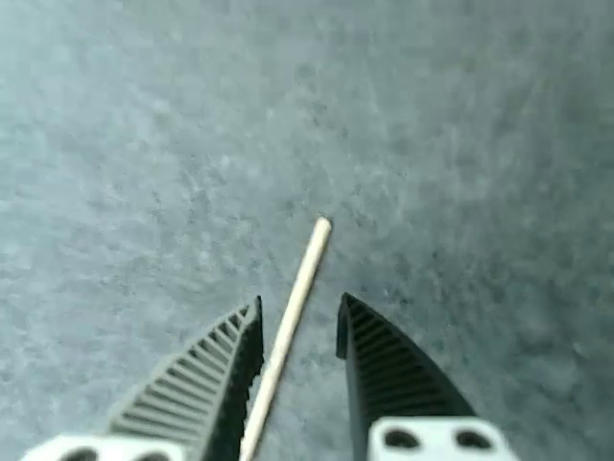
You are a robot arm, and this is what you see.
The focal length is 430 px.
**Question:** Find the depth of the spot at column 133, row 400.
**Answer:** approx. 3.4 inches

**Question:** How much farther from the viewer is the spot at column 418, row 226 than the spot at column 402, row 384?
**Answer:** approx. 3.4 inches

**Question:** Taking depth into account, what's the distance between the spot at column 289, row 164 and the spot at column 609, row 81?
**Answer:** approx. 5.2 inches

